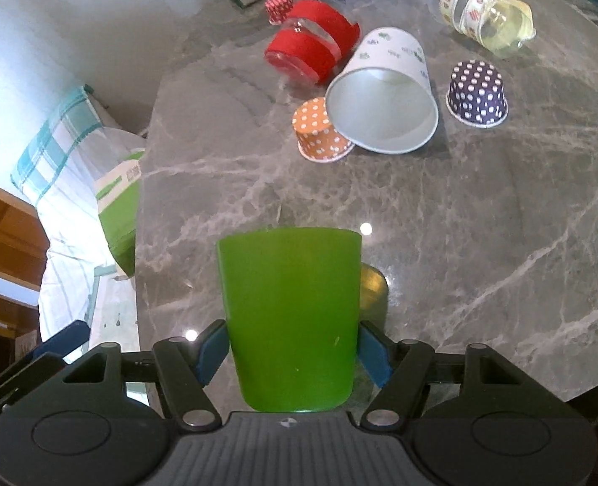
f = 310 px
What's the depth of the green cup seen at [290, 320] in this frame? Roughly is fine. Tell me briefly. Its depth is about 108 millimetres.
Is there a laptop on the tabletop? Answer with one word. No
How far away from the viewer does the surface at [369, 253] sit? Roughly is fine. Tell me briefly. It's about 188 millimetres away.
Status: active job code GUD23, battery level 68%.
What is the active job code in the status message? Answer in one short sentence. The active job code is GUD23.
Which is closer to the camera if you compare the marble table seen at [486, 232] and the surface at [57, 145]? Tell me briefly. The marble table seen at [486, 232] is closest.
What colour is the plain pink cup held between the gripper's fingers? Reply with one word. Green
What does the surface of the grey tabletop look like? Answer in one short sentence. It has pale, marble-like veins running across it.
